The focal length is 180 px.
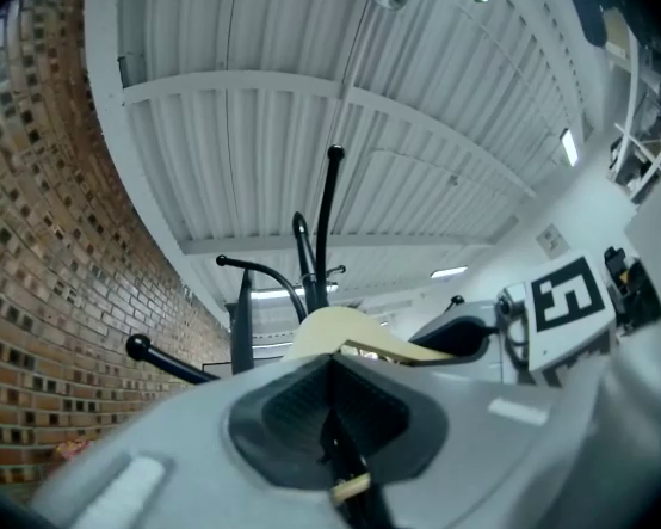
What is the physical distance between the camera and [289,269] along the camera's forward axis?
7.906ft

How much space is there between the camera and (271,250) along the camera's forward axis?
1.799m

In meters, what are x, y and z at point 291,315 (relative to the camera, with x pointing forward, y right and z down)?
(3.755, -0.837, 1.120)

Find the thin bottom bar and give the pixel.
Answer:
(350, 487)

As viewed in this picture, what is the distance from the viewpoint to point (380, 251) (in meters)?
2.630

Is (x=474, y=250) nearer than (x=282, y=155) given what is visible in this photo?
No

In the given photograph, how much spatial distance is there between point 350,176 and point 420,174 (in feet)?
2.501

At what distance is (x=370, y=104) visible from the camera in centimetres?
90.0

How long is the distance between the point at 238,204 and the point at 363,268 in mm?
2110

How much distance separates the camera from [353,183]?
1555 millimetres

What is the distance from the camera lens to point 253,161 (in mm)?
1166

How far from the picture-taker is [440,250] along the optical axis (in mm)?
3145

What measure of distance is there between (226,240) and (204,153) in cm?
89.6

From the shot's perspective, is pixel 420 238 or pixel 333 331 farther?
pixel 420 238

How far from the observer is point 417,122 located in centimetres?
104.0

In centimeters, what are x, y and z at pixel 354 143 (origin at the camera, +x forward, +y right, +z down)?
(124.5, 19.7, -93.8)

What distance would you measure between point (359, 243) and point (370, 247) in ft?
0.533

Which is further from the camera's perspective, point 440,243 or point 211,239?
point 440,243
